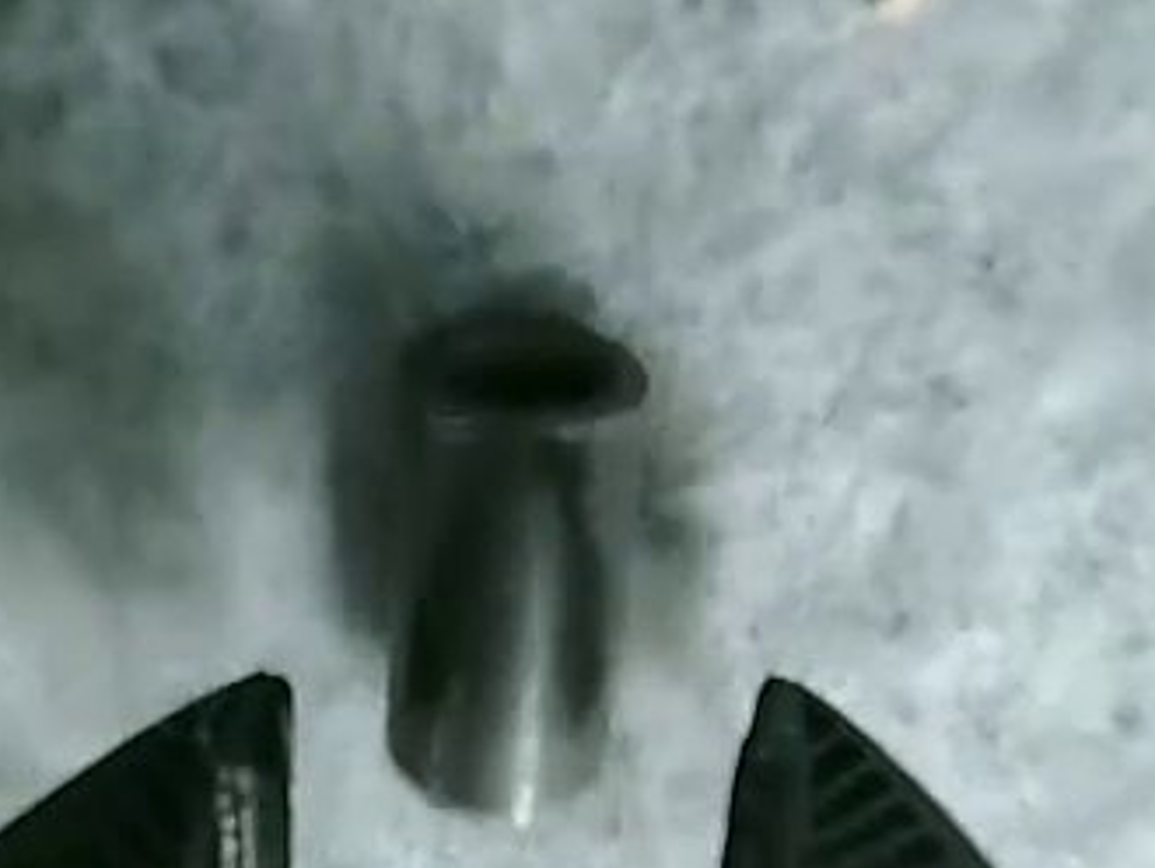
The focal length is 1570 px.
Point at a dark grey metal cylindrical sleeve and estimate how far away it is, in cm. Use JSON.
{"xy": [523, 397], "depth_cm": 10.7}
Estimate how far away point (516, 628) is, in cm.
10.8
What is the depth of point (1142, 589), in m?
0.126
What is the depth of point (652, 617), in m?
0.130
